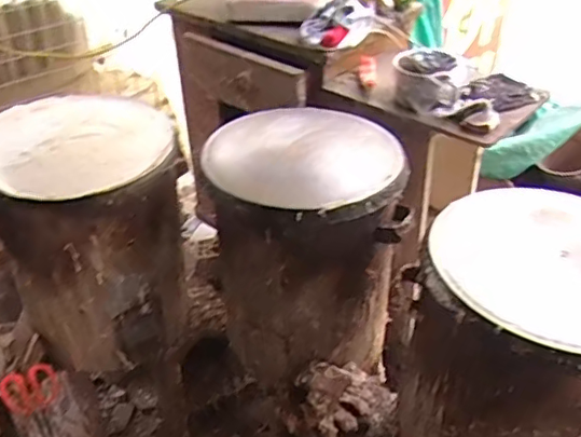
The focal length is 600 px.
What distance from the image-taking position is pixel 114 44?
1855mm

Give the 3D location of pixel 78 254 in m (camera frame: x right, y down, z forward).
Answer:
(-0.390, 0.065, 1.097)

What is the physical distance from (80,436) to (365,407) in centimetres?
73.5

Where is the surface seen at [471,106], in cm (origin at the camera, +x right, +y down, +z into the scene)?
(36.7, -22.7, 123.3)

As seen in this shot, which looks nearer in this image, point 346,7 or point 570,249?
point 570,249

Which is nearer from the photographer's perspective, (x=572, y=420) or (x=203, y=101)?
(x=572, y=420)

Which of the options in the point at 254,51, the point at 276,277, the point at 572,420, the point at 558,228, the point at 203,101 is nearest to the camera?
the point at 572,420

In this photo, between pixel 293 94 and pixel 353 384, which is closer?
pixel 353 384

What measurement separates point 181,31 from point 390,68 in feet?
1.86

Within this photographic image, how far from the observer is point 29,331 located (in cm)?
127.2

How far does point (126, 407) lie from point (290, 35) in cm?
107.4

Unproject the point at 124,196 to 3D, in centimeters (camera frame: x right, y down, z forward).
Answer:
(-29.1, -3.8, 104.9)

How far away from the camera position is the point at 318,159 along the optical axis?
3.632 ft

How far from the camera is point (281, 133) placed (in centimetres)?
116.0

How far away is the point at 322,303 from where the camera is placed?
1.14 metres

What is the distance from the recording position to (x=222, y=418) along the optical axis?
160.4 cm

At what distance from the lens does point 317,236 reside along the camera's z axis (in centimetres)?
102.9

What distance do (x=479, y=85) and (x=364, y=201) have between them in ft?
1.51

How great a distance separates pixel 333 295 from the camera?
1134 mm

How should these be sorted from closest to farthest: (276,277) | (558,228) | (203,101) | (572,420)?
1. (572,420)
2. (558,228)
3. (276,277)
4. (203,101)

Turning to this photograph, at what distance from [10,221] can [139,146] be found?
266mm

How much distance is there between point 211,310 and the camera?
1.45 m

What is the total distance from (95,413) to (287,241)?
798mm
